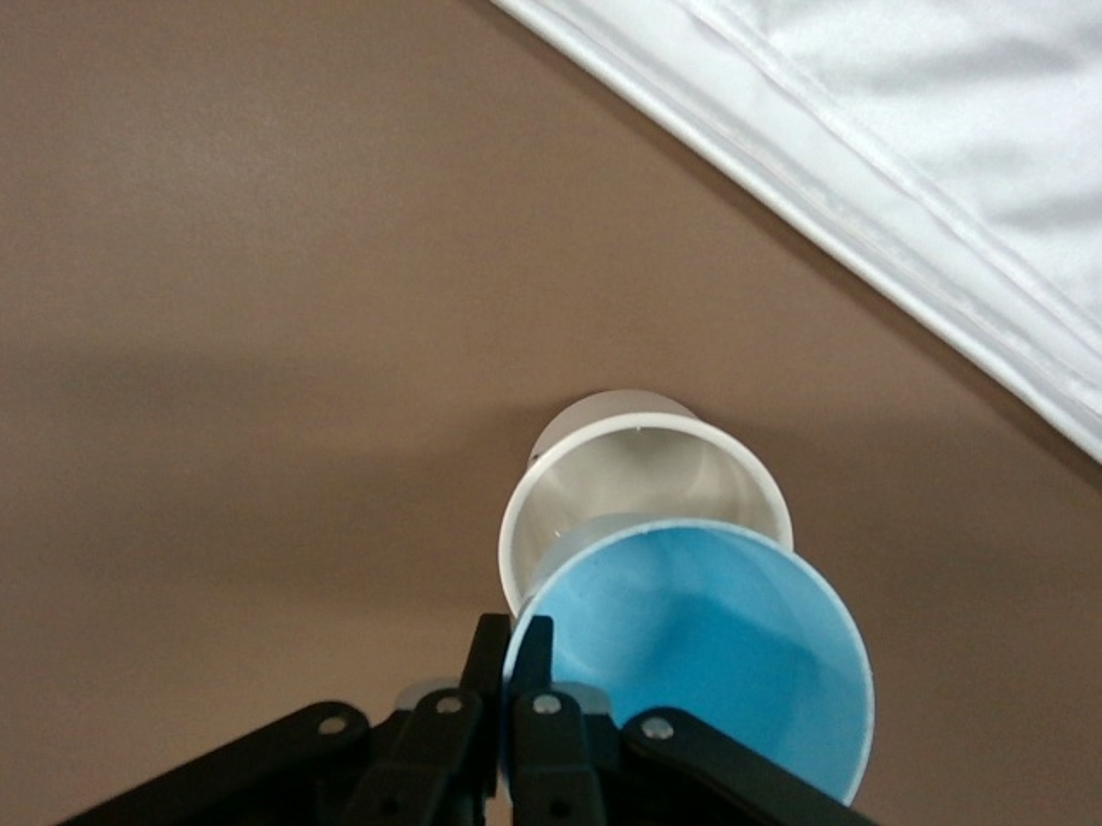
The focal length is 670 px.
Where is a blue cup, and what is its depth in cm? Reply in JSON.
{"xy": [691, 615], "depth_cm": 20.1}
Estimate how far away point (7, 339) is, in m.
0.294
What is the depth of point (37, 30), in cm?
27.0
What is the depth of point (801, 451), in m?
0.294
